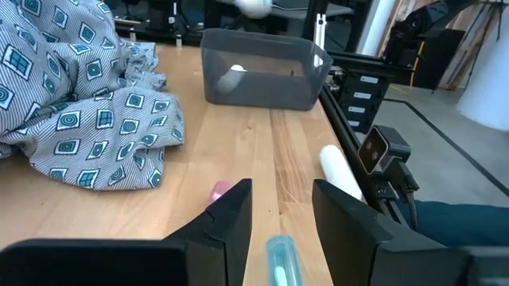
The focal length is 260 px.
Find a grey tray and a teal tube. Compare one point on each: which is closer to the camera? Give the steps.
Grey tray: at (262, 87), depth ≈ 35.0 cm
Teal tube: at (278, 258), depth ≈ 17.7 cm
Comparison: 17.7 < 35.0
Closer: teal tube
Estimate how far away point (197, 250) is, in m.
0.043
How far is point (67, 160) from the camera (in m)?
0.218
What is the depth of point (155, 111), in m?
0.262
